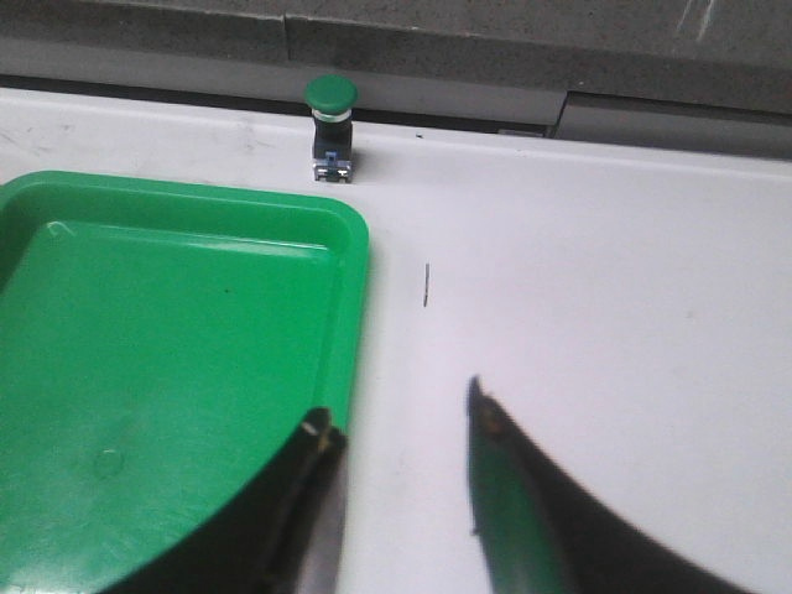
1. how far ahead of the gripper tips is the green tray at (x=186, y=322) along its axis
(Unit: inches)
10.6
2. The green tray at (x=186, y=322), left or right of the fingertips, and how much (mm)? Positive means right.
-141
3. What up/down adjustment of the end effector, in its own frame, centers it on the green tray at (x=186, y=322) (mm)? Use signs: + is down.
95
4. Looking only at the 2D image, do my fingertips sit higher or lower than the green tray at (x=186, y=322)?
lower
